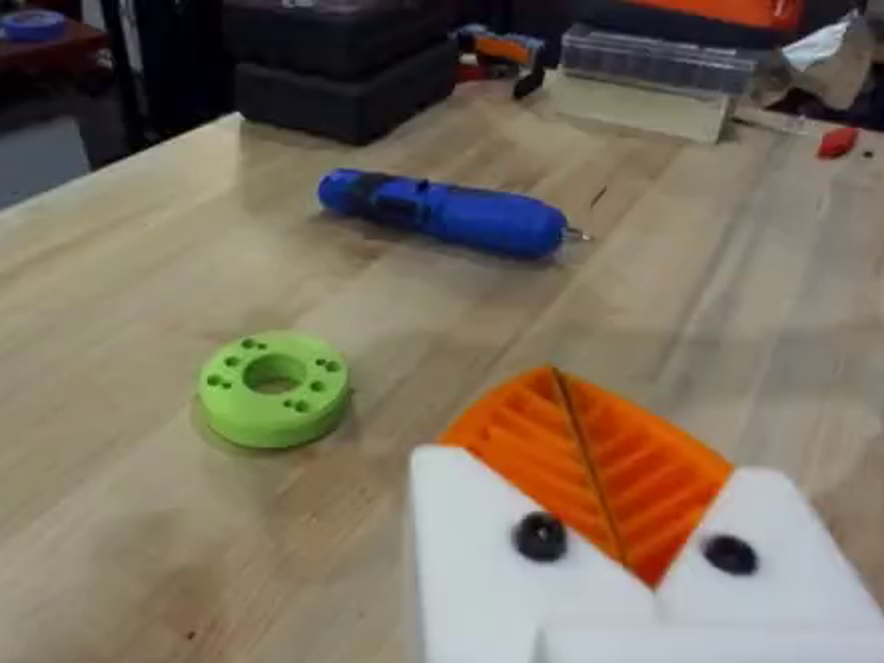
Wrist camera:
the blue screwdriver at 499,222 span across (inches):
1.7
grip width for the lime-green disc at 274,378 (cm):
8.4
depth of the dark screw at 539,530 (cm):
13.6
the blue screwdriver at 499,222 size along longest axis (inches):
8.9
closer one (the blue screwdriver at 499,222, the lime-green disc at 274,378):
lime-green disc
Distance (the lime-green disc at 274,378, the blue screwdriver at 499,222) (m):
0.220
